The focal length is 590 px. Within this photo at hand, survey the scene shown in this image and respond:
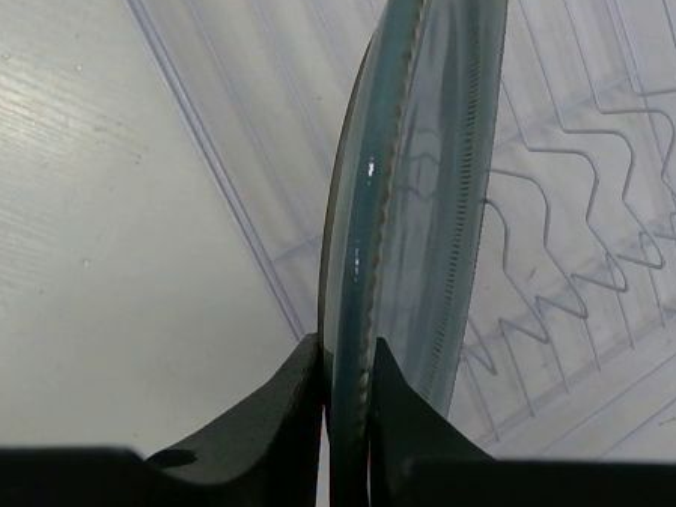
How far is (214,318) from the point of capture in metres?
0.32

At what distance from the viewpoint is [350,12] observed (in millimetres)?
332

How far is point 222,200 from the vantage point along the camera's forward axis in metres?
0.32

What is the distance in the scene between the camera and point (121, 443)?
0.31 meters

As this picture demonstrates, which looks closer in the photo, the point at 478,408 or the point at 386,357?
the point at 386,357

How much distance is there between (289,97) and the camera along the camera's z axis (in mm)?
325

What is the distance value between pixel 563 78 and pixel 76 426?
13.84 inches

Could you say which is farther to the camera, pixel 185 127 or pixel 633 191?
pixel 633 191

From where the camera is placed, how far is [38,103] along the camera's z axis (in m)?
0.29

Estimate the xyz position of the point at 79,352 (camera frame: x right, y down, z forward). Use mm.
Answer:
(-130, 50, 299)

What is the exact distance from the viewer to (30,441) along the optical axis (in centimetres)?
29.5

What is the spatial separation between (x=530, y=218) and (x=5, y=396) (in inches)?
12.28

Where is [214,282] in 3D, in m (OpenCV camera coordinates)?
(-0.065, 0.015, 0.317)

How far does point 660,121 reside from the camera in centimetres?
40.3

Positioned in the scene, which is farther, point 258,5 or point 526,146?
point 526,146

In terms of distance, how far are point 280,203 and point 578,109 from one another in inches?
8.21

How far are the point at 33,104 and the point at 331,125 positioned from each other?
14.8 centimetres
